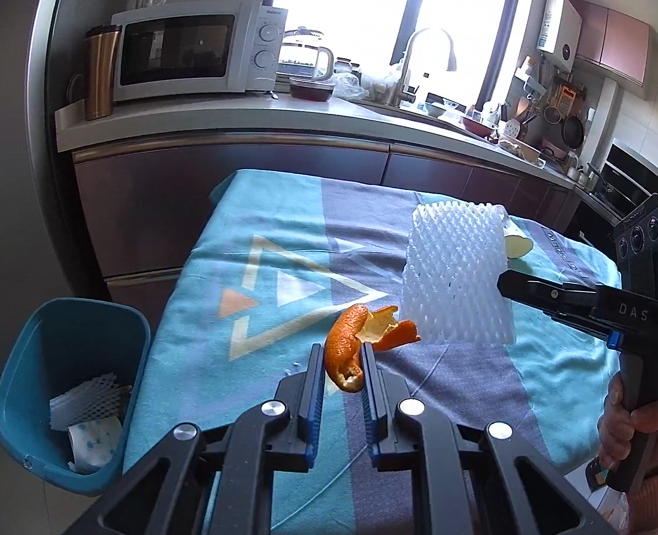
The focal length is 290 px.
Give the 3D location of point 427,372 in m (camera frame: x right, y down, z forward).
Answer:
(0.075, 0.079, 0.202)

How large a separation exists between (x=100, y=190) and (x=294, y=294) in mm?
508

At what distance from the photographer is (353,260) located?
0.291m

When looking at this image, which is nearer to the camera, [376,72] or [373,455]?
[373,455]

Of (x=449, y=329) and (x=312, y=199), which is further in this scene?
(x=312, y=199)

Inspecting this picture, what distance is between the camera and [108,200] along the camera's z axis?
458 mm

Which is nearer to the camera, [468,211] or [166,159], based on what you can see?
[468,211]

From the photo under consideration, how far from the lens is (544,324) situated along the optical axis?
27.6cm

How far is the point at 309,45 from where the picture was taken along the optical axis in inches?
30.20

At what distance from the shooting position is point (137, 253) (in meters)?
0.561

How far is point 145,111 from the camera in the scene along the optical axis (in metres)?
0.419

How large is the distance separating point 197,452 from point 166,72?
759 millimetres

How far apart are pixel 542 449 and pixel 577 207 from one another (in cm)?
168.6

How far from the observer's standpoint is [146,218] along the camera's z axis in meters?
0.524

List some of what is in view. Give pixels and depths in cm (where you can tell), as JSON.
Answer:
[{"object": "table", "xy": [262, 227], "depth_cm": 30.9}, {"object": "curled orange peel", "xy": [346, 344], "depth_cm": 11.6}, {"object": "teal bin", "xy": [31, 377]}]

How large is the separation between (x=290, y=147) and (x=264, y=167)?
0.068m

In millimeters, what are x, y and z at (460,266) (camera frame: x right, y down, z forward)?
(88, -1, 180)

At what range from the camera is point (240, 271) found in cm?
25.0
